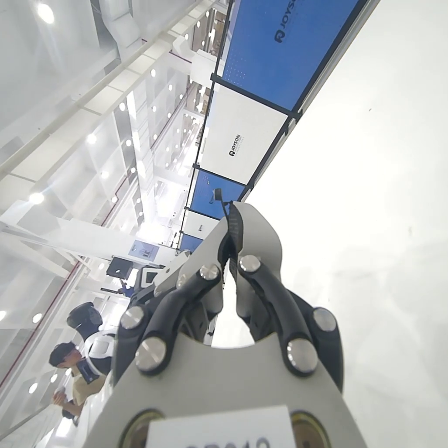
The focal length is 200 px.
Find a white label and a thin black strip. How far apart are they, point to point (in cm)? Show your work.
White label: at (260, 434), depth ≈ 4.4 cm
Thin black strip: at (215, 77), depth ≈ 219.5 cm
Offset across the image ≈ 168.0 cm
Depth offset = 219.5 - 4.4 = 215.1 cm
Total distance = √(offset across the image² + depth offset²) = √(168.0² + 215.1²) = 272.9 cm
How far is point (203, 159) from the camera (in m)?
3.202
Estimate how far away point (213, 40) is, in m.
6.003
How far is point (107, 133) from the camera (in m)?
4.549
